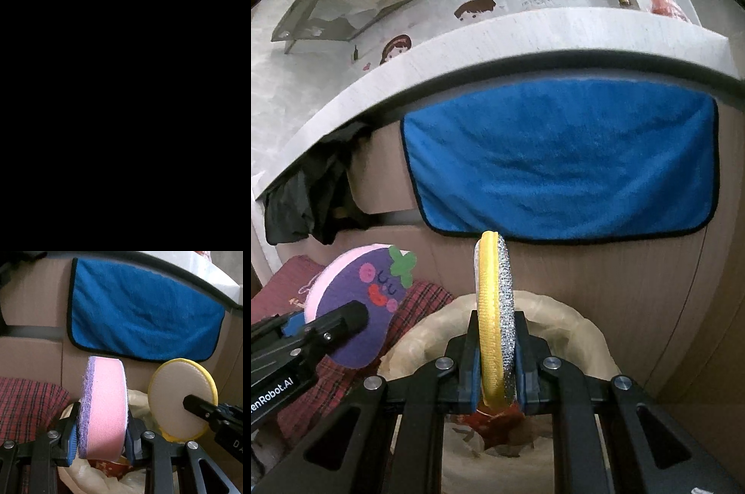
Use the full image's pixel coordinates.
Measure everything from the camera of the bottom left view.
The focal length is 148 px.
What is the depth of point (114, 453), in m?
0.082
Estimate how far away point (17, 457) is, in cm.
5.8
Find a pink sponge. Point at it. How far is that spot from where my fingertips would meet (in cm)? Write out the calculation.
Where the fingertips would meet: at (99, 406), depth ≈ 13.1 cm
Pink sponge: at (103, 409), depth ≈ 8.8 cm
Forward = object depth − fingertip depth = 8.8 − 13.1 = -4.3 cm
Right of the fingertips ≈ 0.2 cm
Down from the fingertips ≈ -0.9 cm
Total distance = √(forward² + right² + down²) = √((-4.3)² + 0.2² + (-0.9)²) = 4.4 cm
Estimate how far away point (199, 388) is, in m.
0.136
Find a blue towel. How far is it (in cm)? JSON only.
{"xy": [143, 311], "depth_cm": 24.0}
